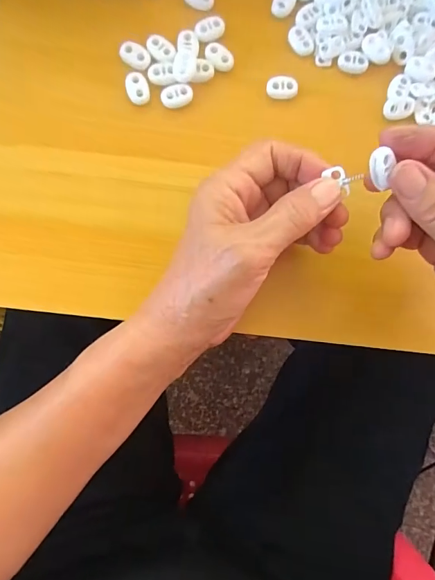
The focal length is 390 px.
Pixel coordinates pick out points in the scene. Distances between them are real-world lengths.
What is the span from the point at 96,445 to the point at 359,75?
12.38 inches

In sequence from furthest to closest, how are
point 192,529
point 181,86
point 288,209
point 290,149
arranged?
point 192,529 → point 181,86 → point 290,149 → point 288,209

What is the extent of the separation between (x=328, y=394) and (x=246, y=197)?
0.25 meters

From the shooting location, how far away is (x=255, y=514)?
368 millimetres

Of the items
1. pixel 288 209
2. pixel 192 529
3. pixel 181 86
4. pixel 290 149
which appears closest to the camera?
pixel 288 209

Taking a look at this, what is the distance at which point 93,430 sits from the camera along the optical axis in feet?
0.73

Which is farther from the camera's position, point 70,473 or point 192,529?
point 192,529

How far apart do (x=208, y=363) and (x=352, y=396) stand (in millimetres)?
426

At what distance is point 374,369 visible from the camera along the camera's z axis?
1.253 feet

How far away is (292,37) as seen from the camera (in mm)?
288

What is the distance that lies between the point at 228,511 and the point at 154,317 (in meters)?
0.26

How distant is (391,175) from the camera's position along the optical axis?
207mm

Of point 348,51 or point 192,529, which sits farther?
point 192,529

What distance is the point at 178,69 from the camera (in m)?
0.27

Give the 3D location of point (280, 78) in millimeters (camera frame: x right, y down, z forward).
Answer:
(45, -152, 281)

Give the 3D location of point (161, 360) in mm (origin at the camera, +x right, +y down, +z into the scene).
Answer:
(-32, 40, 220)

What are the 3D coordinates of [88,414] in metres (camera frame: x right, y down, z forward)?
(-0.071, 0.068, 0.216)

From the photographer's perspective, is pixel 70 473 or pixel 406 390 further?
pixel 406 390

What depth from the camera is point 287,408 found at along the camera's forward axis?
40.9 cm

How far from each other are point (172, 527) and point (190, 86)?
1.242 feet

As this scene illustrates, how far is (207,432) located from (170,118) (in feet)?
2.10

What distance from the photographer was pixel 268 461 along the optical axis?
394 millimetres

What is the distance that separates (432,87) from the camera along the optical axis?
288mm
